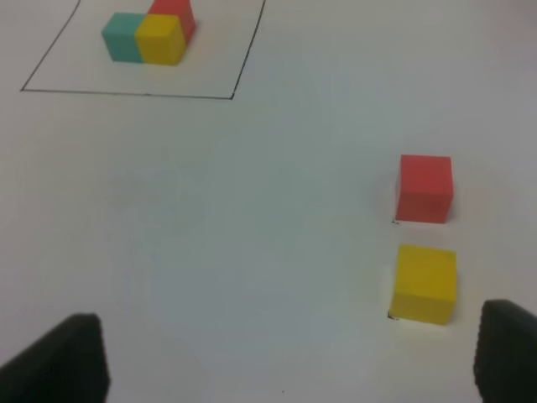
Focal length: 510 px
Measuring x from the photo's centre, increasing to the left, is the red cube near (424, 188)'s horizontal error negative or positive? Format: JSON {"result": "negative"}
Seen from the wrist camera, should the robot steer its gripper left or right to retreat from the yellow cube near (424, 284)? Format: JSON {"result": "left"}
